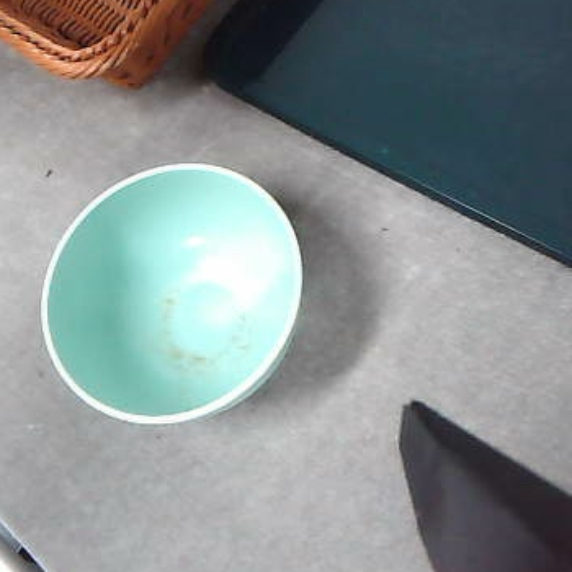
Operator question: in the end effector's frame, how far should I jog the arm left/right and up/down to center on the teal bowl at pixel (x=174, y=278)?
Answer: 1.0 centimetres left; 7.6 centimetres down
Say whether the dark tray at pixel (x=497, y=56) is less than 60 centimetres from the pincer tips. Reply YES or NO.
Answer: YES
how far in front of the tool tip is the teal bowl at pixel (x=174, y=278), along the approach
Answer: approx. 23.9 centimetres
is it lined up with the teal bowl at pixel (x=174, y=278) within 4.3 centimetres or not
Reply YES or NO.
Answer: NO
